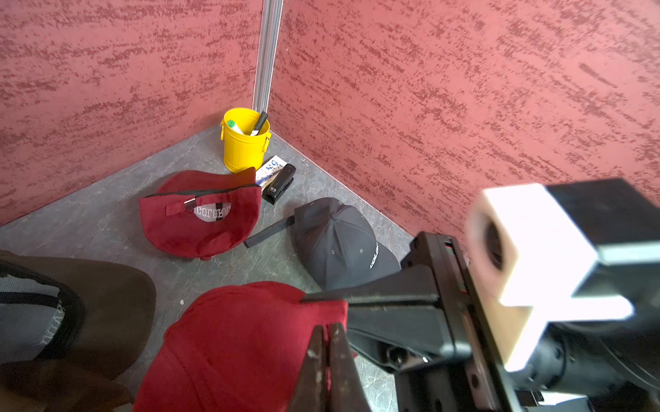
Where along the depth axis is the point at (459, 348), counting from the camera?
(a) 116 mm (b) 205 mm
(a)
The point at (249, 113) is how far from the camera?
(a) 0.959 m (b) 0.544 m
(b)
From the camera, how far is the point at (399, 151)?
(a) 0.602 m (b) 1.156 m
(a)
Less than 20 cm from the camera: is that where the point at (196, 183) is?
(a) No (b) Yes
(a)
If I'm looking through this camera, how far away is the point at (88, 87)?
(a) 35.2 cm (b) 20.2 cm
(a)
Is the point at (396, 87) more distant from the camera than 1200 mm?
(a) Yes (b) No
(b)
